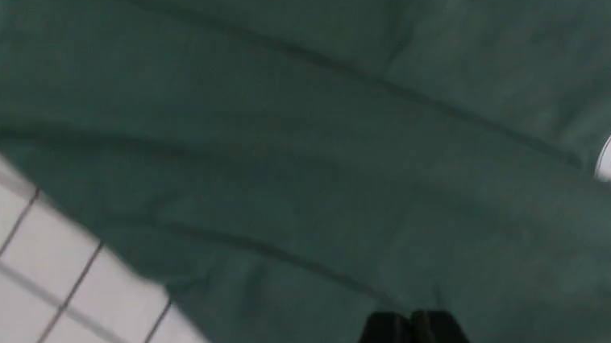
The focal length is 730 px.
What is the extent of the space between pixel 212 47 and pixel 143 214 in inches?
3.59

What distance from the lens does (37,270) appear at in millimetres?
386

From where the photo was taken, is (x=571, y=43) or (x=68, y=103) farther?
(x=68, y=103)

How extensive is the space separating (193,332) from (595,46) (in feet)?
0.743

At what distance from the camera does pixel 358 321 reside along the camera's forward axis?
31.7 centimetres

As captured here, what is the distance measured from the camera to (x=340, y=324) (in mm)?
321

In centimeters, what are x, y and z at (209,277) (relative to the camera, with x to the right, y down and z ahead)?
(-4.5, 5.0, 35.2)

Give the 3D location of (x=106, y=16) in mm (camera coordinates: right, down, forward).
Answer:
(-105, -83, 407)

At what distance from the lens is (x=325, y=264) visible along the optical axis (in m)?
0.332

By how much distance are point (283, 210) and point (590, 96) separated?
0.150 meters

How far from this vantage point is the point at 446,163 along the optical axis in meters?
0.326

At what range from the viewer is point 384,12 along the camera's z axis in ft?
1.165

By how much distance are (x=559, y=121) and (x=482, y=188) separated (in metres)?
0.045

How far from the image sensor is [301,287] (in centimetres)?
33.4

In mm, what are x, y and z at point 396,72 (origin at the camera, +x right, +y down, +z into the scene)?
(43, -47, 346)

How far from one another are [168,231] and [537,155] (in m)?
0.179

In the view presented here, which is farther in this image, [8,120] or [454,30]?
[8,120]

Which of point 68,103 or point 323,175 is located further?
point 68,103

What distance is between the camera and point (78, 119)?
39.7 centimetres

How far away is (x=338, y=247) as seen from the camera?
33.0 cm

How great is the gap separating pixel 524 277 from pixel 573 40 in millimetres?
110
